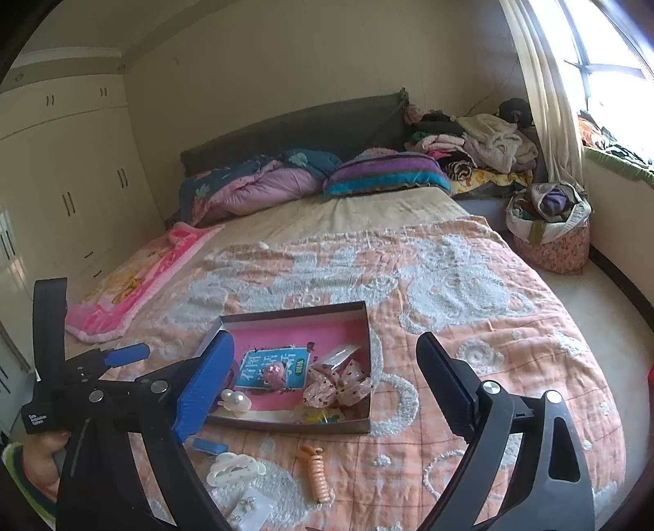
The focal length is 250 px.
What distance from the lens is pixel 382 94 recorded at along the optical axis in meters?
1.76

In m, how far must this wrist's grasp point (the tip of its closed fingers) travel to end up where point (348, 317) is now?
0.32

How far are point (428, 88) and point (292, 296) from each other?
2.17 metres

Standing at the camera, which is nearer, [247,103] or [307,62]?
[307,62]

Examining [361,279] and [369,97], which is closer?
[361,279]

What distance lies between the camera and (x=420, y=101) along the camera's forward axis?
170.8cm

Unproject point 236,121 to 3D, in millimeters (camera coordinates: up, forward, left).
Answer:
(1415, 2016, 858)

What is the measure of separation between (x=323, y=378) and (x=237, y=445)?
0.519ft

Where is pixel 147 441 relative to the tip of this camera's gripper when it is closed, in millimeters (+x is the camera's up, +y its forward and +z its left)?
(-14, -84, 53)

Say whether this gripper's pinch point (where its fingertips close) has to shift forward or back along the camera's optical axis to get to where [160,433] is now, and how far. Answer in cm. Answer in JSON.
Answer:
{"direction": "back", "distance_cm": 7.9}

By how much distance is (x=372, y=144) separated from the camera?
1.81 m

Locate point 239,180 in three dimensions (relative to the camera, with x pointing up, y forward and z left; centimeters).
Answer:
(49.1, 129.4, 48.1)

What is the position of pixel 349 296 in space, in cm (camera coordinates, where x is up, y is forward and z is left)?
(-5.9, 51.7, -4.9)

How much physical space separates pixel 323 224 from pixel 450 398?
2.964 feet

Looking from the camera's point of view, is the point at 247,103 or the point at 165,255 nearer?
the point at 165,255

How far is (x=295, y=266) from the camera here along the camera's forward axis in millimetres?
687

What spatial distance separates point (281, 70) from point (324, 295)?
227.5 cm

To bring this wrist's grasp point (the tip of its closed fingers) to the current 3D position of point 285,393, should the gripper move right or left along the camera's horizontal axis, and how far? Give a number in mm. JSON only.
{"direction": "left", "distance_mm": 60}

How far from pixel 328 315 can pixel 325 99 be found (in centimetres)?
212.2

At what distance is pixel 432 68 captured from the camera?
1514 mm

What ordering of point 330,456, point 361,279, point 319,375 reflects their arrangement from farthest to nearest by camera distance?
point 361,279 → point 319,375 → point 330,456

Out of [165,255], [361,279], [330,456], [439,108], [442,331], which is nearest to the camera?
[330,456]

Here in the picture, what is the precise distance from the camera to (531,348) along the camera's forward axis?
0.872 feet

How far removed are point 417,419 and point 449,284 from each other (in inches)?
11.76

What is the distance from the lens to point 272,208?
1397 millimetres

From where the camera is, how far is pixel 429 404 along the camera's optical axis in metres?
0.27

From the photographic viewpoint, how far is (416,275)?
523 millimetres
